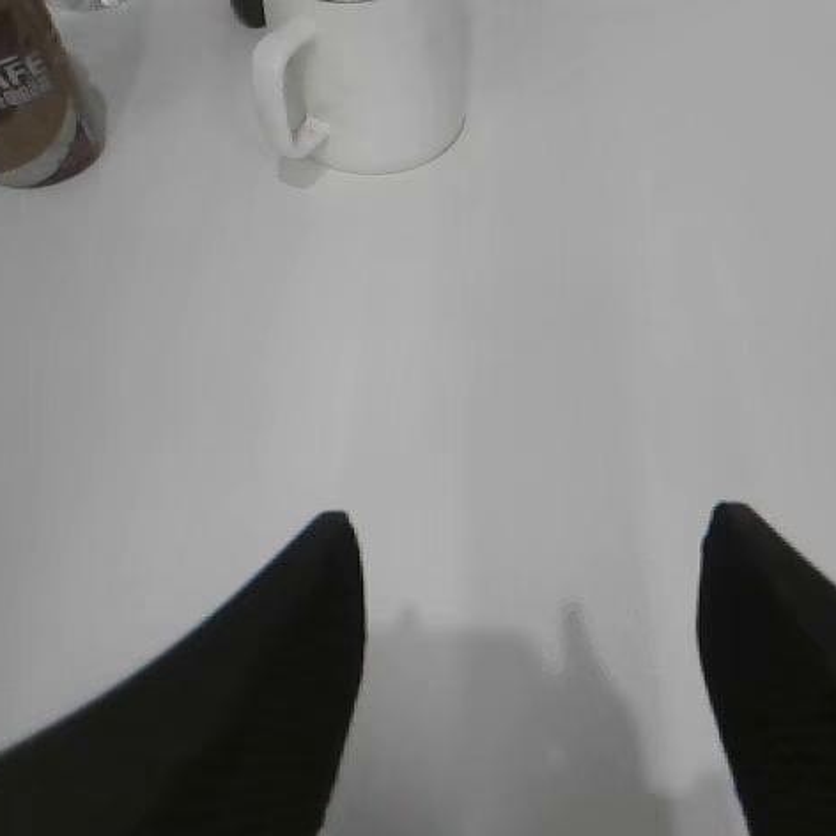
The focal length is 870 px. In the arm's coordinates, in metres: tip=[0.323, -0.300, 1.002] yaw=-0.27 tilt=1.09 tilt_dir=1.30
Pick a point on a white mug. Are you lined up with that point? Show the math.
White mug: pixel (374, 66)
Where the gripper would land if lowered vertically: (532, 835)
Offset right in the picture ≈ -0.064 m
Offset up in the picture ≈ 0.282 m
Picture right, in the arm's axes = (cos(yaw), sin(yaw)) = (cos(-0.27), sin(-0.27)) = (0.964, -0.267)
Picture up, in the arm's axes = (-sin(yaw), cos(yaw)) = (0.267, 0.964)
Move = offset right × picture right + offset up × picture up = -0.064 × (0.964, -0.267) + 0.282 × (0.267, 0.964) = (0.014, 0.289) m
Target = tip + move = (0.323, -0.300) + (0.014, 0.289) = (0.337, -0.011) m
Distance to move = √(0.014² + 0.289²) = 0.289 m
Lined up (within 0.02 m)? 0.289 ≥ 0.02, so no
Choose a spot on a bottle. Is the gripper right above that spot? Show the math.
Bottle: pixel (39, 133)
Where the gripper would land if lowered vertically: (532, 835)
Offset right in the picture ≈ -0.207 m
Offset up in the picture ≈ 0.268 m
Picture right, in the arm's axes = (cos(yaw), sin(yaw)) = (cos(-0.27), sin(-0.27)) = (0.964, -0.267)
Picture up, in the arm's axes = (-sin(yaw), cos(yaw)) = (0.267, 0.964)
Move = offset right × picture right + offset up × picture up = -0.207 × (0.964, -0.267) + 0.268 × (0.267, 0.964) = (-0.128, 0.314) m
Target = tip + move = (0.323, -0.300) + (-0.128, 0.314) = (0.195, 0.014) m
Distance to move = √((-0.128)² + 0.314²) = 0.339 m
Lined up (within 0.02 m)? 0.339 ≥ 0.02, so no
